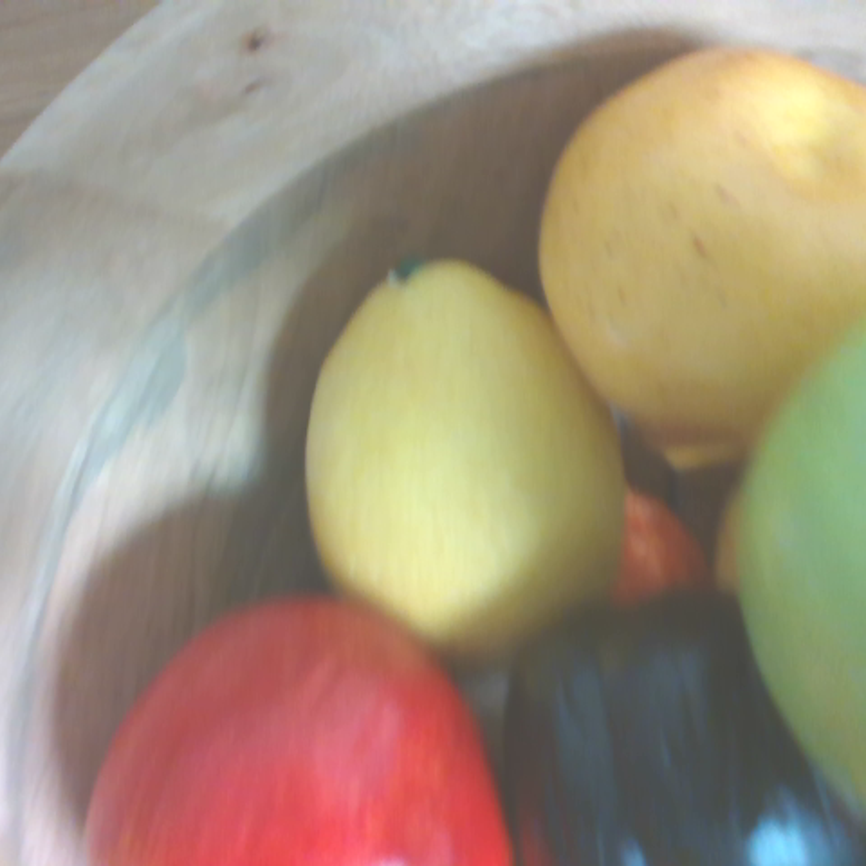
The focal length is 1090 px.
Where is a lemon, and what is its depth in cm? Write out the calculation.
Pixel: (462, 453)
Edge pixels: (361, 304), (542, 623)
Size in the image = √((542 − 361)² + (623 − 304)²) = 367 px
Physical size ≈ 7.2 cm
Depth = focal length × physical size / size in the image = 1090 × 7.2 / 367 = 21.4 cm
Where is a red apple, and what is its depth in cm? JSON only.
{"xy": [298, 758], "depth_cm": 18.3}
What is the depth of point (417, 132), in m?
0.220
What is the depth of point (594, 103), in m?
0.223
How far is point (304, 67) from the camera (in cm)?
20.2
